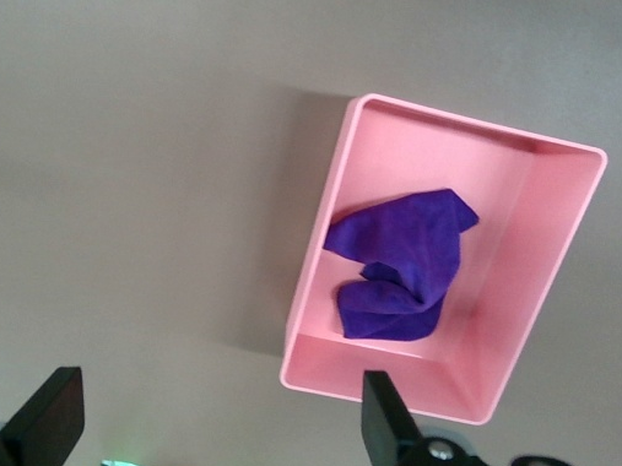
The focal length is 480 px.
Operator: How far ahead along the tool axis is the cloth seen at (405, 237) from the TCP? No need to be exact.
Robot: 14 inches more.
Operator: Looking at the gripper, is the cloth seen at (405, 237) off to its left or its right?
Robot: Should be right.
